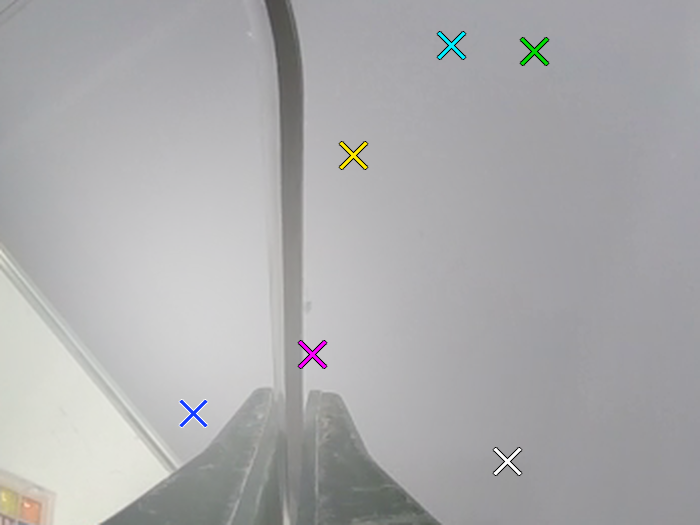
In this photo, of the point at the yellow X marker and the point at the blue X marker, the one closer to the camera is the point at the yellow X marker.
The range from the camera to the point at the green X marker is 23.1 in.
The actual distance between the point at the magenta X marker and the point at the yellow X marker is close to 7.3 in.
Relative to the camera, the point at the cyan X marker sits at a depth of 23.4 in.
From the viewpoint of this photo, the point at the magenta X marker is 27.9 in away.
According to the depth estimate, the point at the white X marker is 28.6 in from the camera.
